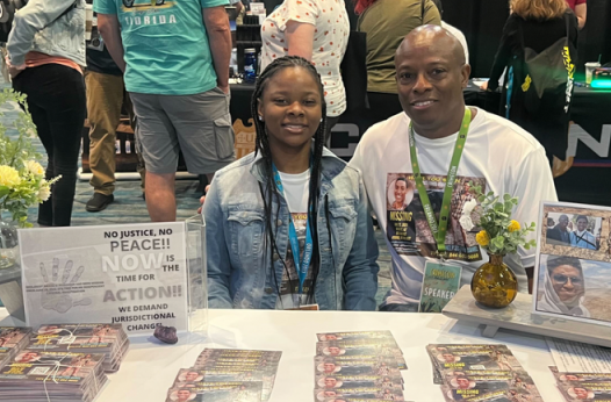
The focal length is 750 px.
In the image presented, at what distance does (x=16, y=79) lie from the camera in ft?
10.7

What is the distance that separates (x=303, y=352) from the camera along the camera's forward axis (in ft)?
4.73

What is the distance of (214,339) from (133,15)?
1887 mm

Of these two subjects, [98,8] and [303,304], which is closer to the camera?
[303,304]

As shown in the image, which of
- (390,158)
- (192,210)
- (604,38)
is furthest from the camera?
(604,38)

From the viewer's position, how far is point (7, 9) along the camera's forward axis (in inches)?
336

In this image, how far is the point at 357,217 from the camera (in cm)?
184

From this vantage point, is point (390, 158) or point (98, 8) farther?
point (98, 8)

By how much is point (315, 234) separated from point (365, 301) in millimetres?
219

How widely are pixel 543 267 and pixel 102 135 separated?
3.46 metres

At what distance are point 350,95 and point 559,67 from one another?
44.8 inches

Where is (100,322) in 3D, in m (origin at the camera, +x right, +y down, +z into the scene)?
(-0.40, 0.24, 1.50)

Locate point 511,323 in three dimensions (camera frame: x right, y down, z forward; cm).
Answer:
(41, 24, 147)

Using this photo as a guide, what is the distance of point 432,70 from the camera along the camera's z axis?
1.82 meters

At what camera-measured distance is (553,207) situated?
4.72ft

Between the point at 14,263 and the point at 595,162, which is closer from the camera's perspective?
the point at 14,263

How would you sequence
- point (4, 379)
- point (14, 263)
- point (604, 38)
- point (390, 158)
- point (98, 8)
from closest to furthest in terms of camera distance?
point (4, 379) → point (14, 263) → point (390, 158) → point (98, 8) → point (604, 38)

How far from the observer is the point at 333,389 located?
128cm

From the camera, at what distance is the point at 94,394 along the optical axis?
129 centimetres

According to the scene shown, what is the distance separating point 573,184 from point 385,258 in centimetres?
148

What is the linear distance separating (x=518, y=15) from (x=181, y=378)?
3.03 meters

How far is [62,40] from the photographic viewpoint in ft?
10.6

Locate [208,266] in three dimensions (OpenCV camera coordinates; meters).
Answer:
(-0.23, 0.16, 1.81)
